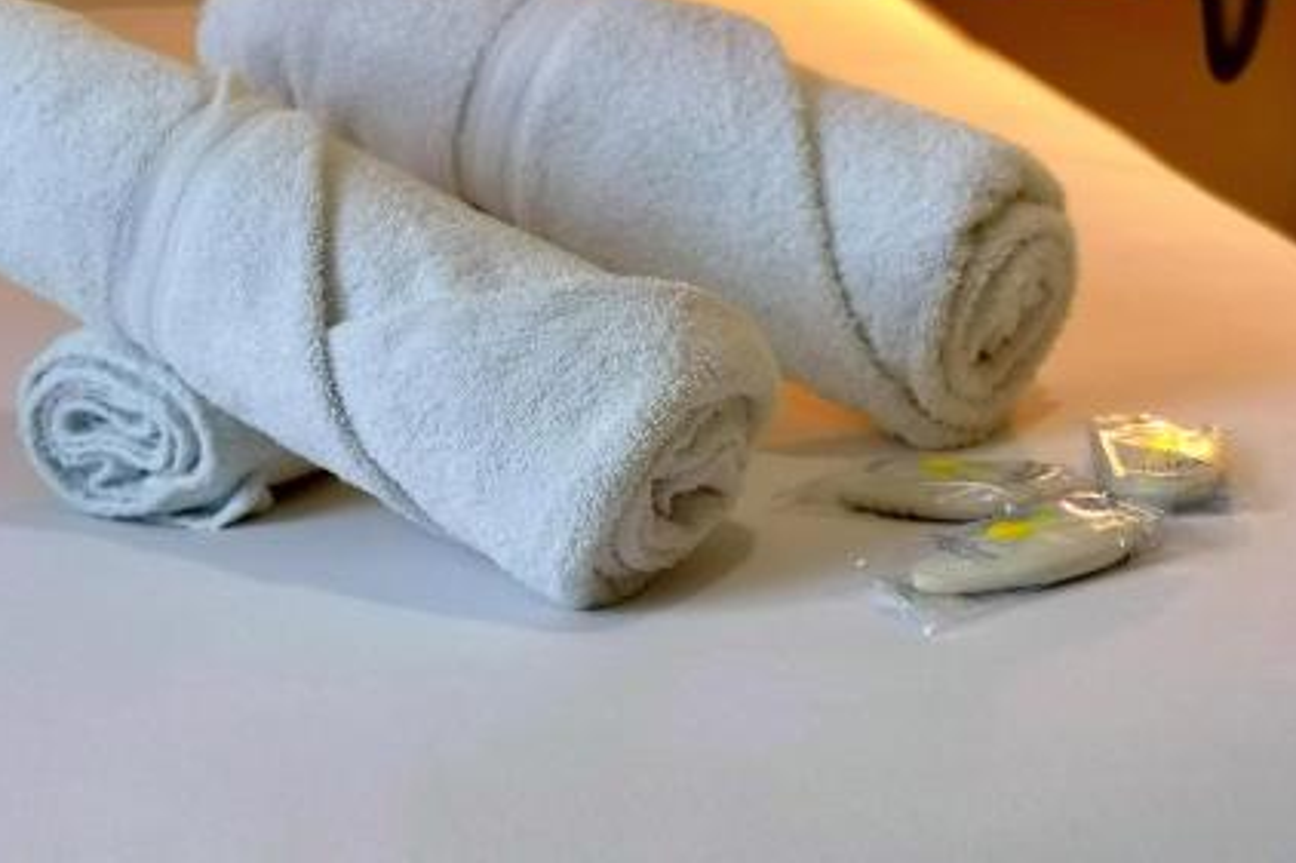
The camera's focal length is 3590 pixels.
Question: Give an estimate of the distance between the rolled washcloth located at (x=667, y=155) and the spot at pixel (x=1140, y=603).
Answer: around 25.5 centimetres

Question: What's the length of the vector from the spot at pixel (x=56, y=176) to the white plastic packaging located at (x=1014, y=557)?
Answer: around 33.6 centimetres

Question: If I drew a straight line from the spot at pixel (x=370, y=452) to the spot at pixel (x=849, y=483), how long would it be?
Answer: around 17.4 centimetres

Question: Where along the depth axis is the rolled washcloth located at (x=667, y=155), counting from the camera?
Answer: around 126.5 centimetres

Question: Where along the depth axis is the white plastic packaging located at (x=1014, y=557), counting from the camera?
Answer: around 112.5 centimetres

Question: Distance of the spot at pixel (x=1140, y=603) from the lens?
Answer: around 111.3 centimetres

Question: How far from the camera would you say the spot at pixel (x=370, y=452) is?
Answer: around 112.5 centimetres

